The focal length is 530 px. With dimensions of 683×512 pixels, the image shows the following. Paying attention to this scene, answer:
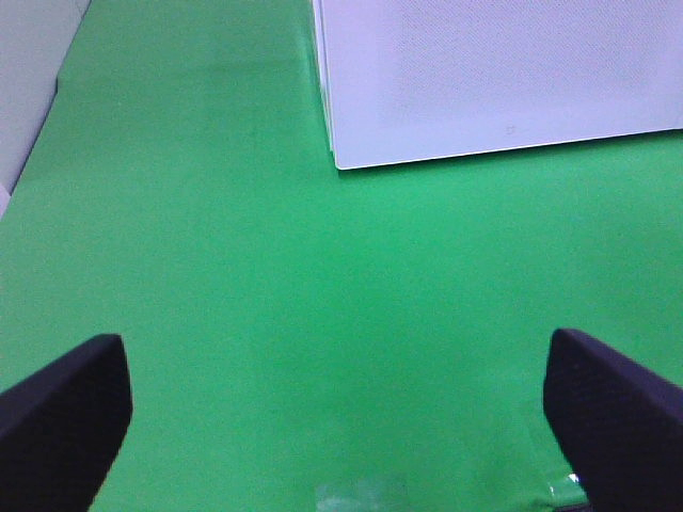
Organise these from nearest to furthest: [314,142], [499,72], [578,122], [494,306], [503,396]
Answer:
1. [503,396]
2. [494,306]
3. [499,72]
4. [578,122]
5. [314,142]

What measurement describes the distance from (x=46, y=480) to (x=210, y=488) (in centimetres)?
29.9

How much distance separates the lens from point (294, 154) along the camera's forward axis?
58.1 cm

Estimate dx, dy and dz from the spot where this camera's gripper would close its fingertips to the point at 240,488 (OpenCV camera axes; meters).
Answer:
(-0.066, 0.138, 0.233)

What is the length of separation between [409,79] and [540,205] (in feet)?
0.571

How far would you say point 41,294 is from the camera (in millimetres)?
476

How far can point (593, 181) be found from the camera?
0.519 m

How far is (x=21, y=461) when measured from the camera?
82 millimetres

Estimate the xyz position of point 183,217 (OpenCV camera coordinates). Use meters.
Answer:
(-0.157, -0.016, 0.529)

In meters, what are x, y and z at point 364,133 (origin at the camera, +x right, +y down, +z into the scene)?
(0.024, -0.094, 0.500)

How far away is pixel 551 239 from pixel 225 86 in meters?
0.439

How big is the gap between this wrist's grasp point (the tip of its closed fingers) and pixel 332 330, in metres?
0.312

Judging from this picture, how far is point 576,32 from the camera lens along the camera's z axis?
0.457m

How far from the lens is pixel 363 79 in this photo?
0.454 meters

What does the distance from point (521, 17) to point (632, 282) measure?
0.779 feet

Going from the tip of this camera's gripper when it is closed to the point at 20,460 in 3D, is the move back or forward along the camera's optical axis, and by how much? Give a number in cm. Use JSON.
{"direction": "back", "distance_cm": 3.9}

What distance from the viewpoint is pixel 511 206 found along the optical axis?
0.506m

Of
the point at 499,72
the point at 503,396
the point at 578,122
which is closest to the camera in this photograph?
the point at 503,396

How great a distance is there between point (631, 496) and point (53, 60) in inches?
31.91

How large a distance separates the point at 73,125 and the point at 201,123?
0.159m

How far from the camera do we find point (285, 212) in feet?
1.716

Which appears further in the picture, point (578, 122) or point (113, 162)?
point (113, 162)

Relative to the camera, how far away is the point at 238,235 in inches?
19.96

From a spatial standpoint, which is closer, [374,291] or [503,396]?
[503,396]

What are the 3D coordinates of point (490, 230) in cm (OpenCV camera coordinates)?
(14.0, -0.2, 48.8)

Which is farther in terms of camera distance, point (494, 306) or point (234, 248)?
point (234, 248)

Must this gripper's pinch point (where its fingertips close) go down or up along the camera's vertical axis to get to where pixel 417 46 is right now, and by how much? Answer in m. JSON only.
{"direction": "up", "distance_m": 0.189}
